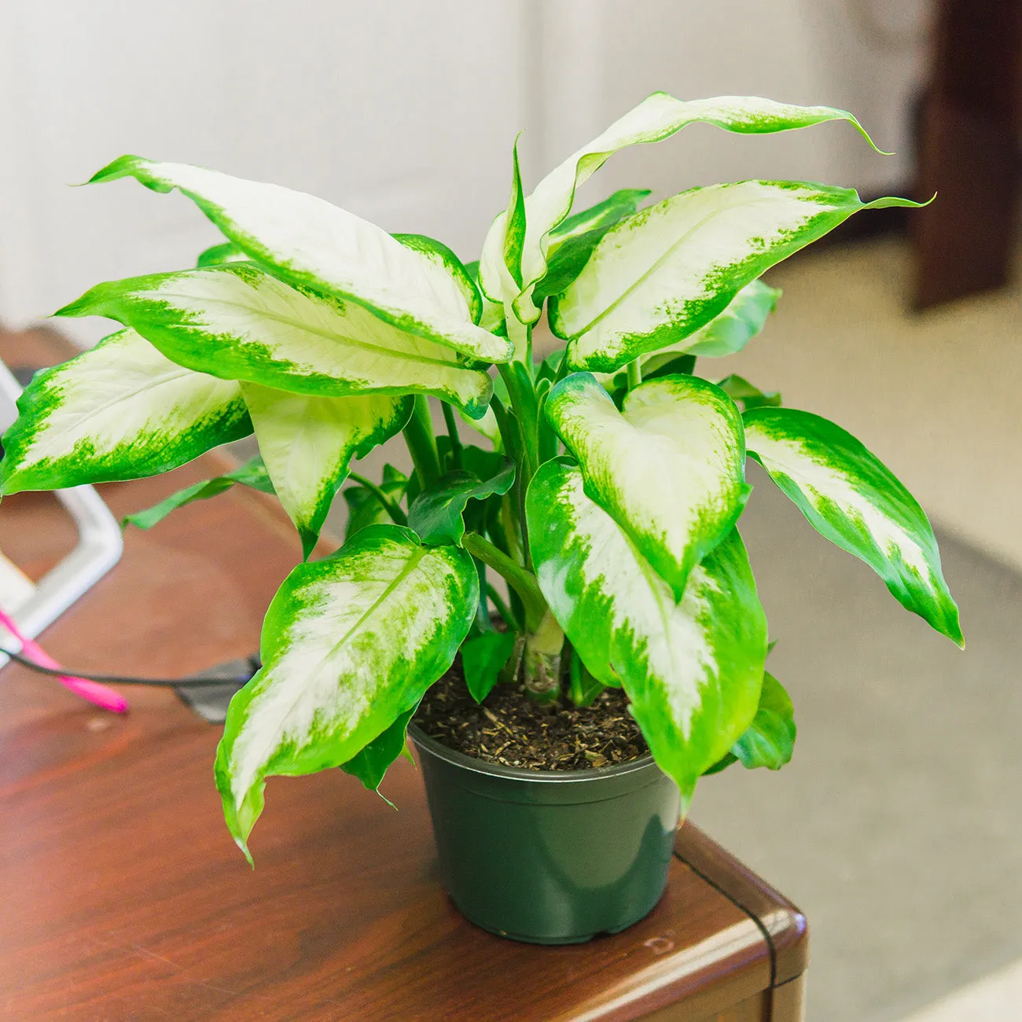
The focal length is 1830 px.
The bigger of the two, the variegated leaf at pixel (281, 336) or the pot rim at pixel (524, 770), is the variegated leaf.
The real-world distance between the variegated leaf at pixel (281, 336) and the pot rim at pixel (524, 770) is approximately 11.3 inches.
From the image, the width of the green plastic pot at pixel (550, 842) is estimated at 5.7 inches.
